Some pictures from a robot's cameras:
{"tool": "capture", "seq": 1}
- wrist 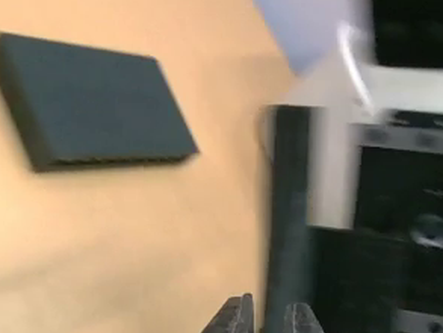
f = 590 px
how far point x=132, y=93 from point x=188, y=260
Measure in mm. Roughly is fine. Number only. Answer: 145
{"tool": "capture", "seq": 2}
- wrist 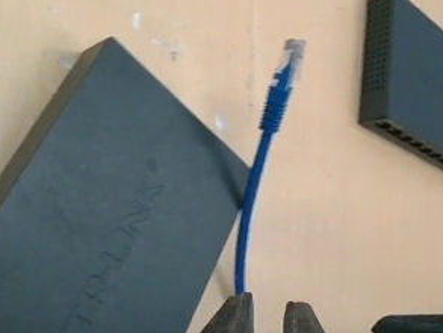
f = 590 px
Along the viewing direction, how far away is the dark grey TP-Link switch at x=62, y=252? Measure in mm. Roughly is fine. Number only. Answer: 235
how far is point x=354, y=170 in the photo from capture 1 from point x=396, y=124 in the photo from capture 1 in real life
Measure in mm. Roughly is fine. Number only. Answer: 26
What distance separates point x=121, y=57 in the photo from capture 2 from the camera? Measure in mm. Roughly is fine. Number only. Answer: 266
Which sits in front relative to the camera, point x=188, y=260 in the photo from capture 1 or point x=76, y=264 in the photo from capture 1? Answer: point x=76, y=264 in the photo from capture 1
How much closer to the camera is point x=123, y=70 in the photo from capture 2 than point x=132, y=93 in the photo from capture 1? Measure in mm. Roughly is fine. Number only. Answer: 244
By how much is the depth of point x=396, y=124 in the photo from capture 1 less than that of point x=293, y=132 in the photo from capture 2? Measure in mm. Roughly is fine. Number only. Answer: 118
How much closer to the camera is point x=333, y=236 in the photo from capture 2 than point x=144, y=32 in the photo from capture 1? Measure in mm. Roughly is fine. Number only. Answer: 237
